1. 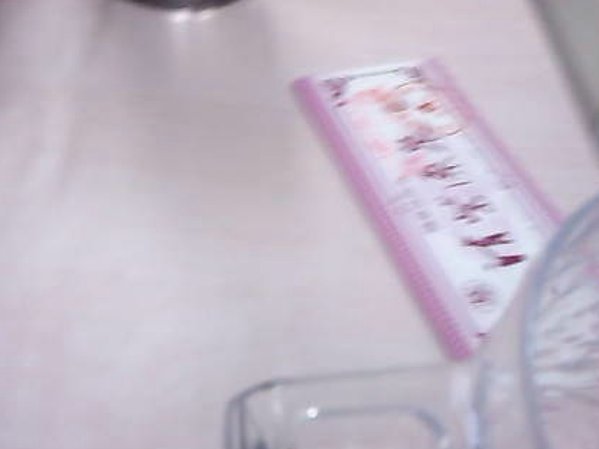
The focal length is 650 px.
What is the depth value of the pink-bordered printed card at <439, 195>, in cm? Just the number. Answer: 20.9
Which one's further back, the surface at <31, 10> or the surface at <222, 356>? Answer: surface at <31, 10>
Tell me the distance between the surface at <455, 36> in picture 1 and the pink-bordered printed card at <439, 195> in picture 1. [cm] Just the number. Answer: 9.4
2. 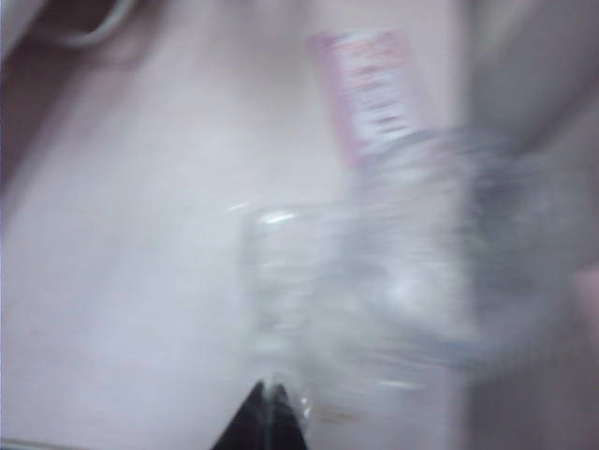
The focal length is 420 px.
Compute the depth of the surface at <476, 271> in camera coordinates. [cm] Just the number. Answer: 23.7
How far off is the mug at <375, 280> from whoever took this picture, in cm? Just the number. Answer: 22.2
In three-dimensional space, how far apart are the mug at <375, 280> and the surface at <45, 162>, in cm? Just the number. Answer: 18.3
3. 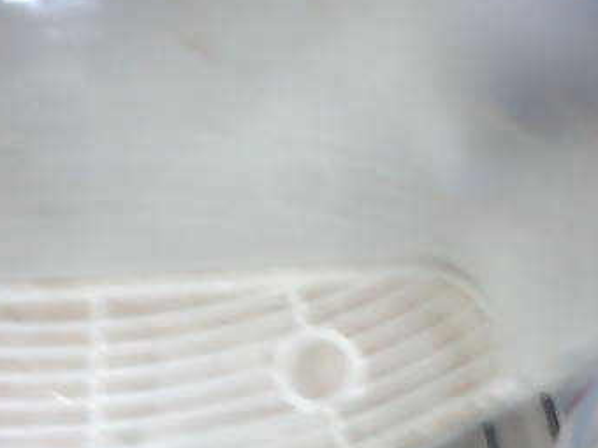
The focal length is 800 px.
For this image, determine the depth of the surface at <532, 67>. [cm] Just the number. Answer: 13.5
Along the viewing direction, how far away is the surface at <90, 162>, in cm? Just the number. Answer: 15.8
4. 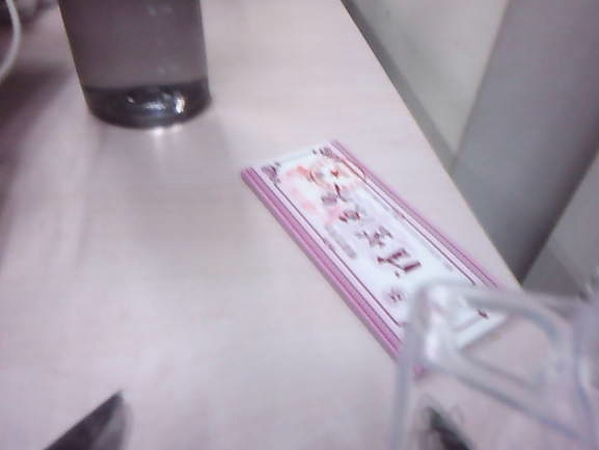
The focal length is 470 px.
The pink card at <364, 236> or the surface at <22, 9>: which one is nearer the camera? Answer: pink card at <364, 236>
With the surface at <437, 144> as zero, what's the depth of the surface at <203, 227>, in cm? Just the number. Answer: -11.9
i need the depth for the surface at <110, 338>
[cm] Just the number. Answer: 17.0
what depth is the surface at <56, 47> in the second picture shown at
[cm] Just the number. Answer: 26.1
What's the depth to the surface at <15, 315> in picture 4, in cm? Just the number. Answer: 17.5
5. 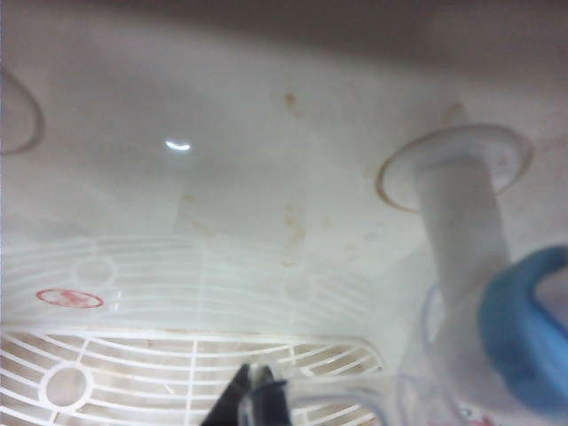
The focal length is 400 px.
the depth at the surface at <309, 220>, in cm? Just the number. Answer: 11.4
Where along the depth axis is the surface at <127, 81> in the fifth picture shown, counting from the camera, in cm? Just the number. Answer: 7.0
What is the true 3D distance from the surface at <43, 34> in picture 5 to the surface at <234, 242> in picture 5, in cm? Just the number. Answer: 7.6
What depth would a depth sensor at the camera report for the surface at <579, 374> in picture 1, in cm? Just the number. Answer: 17.6
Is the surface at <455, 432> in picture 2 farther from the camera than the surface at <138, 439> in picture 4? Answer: yes
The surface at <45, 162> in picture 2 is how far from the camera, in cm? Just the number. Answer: 22.3
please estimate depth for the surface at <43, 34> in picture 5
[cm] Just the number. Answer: 6.3
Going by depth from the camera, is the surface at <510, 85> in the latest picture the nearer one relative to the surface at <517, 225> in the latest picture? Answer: yes
